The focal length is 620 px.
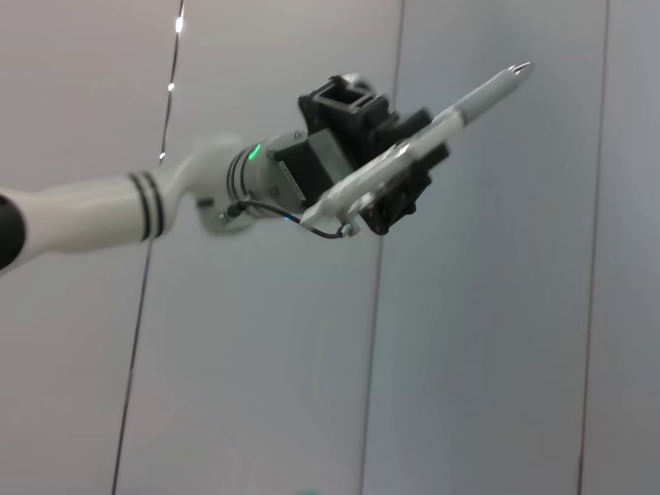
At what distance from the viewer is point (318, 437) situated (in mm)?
976

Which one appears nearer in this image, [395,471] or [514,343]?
[514,343]

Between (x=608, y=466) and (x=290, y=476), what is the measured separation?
0.50m

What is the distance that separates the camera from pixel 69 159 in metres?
0.84

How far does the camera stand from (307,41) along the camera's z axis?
99.0cm

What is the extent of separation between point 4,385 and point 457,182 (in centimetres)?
65.3

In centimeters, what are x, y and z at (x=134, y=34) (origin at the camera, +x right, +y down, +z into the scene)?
(-28.3, -30.0, 88.0)

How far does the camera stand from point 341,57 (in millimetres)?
1011

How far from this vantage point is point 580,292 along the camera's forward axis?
26.74 inches

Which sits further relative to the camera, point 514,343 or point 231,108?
point 231,108

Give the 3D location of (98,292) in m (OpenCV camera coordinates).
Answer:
(-0.323, 0.058, 0.852)

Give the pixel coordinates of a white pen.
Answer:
(433,128)

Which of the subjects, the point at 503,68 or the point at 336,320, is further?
the point at 336,320

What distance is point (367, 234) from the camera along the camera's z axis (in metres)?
1.02

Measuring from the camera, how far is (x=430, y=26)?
989 mm

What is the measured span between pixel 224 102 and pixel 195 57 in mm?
75

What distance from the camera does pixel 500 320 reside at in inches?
30.38

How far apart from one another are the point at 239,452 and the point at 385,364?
0.832ft
